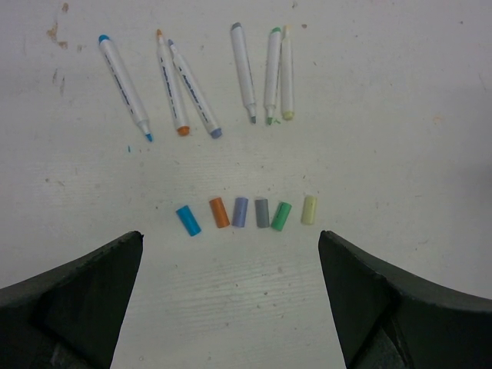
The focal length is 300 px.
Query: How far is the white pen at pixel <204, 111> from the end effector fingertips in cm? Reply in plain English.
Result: It measures 19.4 centimeters.
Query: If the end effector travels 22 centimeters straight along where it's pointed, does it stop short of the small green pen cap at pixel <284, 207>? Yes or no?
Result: No.
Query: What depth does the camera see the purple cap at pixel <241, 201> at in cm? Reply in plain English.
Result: Roughly 31.5 centimeters from the viewpoint.
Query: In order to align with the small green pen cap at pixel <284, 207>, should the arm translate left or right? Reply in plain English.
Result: I'd say right.
